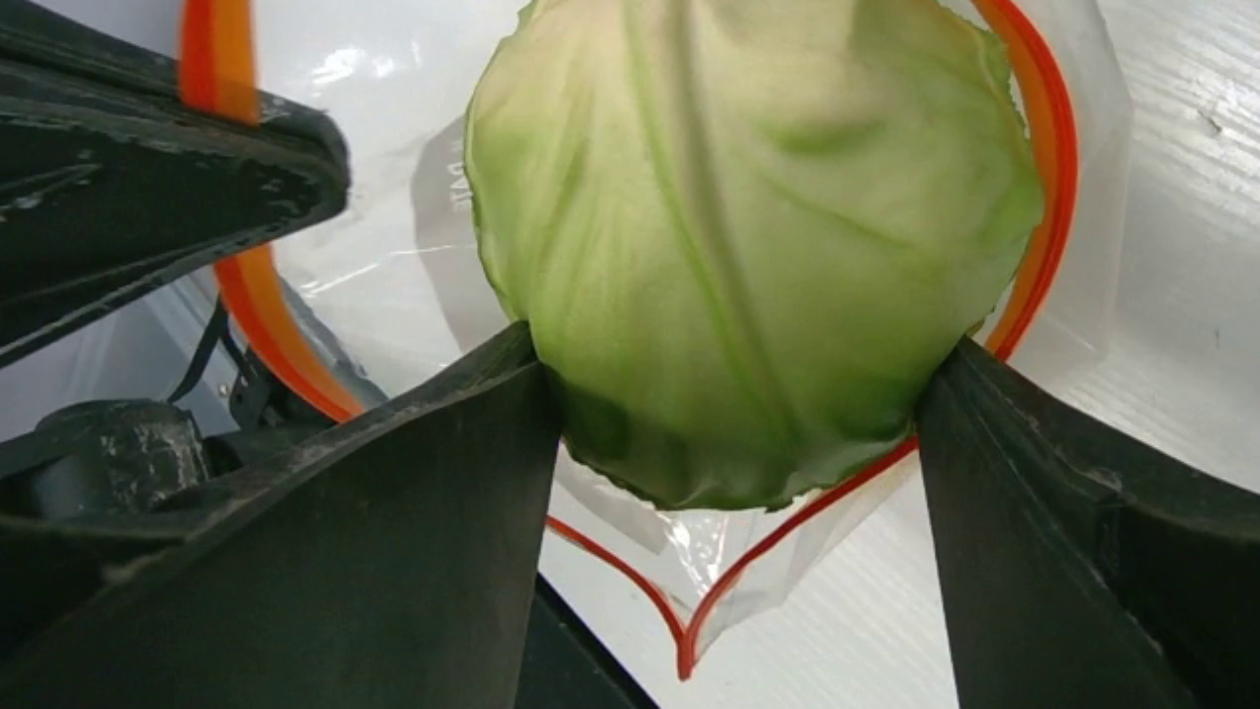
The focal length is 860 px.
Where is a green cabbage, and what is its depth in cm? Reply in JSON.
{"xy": [751, 169], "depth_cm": 11.0}
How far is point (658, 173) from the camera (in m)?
0.109
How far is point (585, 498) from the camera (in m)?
0.373
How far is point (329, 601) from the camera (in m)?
0.065
